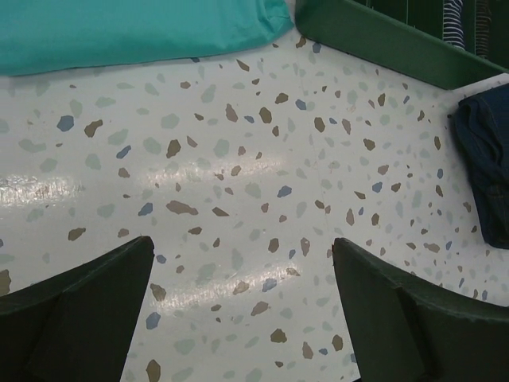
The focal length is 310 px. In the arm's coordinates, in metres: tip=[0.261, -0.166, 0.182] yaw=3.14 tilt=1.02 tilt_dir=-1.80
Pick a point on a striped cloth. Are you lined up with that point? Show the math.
Striped cloth: at (453, 27)
Where the gripper would land if lowered straight down: (189, 239)
Offset right in the picture: about 0.318 m
Offset up in the picture: about 0.271 m
Picture right, in the arm's axes = (cos(yaw), sin(yaw)) = (cos(3.14), sin(3.14)) = (-1.000, 0.002)
Picture up, in the arm's axes = (-sin(yaw), cos(yaw)) = (-0.002, -1.000)
Move = offset right * picture right + offset up * picture up = 0.318 * (-1.000, 0.002) + 0.271 * (-0.002, -1.000) = (-0.319, -0.270) m
Goal = tip + move = (0.261, -0.166) + (-0.319, -0.270) = (-0.058, -0.436) m
Length of the move = sqrt((-0.319)^2 + (-0.270)^2) = 0.418 m
Lined up (within 0.02 m)? 0.418 >= 0.02, so no
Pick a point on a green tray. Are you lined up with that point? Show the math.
Green tray: at (393, 33)
Where the gripper would land if lowered straight down: (189, 239)
Offset right in the picture: about 0.207 m
Offset up in the picture: about 0.228 m
Picture right, in the arm's axes = (cos(yaw), sin(yaw)) = (cos(3.14), sin(3.14)) = (-1.000, 0.002)
Picture up, in the arm's axes = (-sin(yaw), cos(yaw)) = (-0.002, -1.000)
Move = offset right * picture right + offset up * picture up = 0.207 * (-1.000, 0.002) + 0.228 * (-0.002, -1.000) = (-0.207, -0.228) m
Goal = tip + move = (0.261, -0.166) + (-0.207, -0.228) = (0.054, -0.394) m
Length of the move = sqrt((-0.207)^2 + (-0.228)^2) = 0.308 m
Lined up (within 0.02 m)? 0.308 >= 0.02, so no
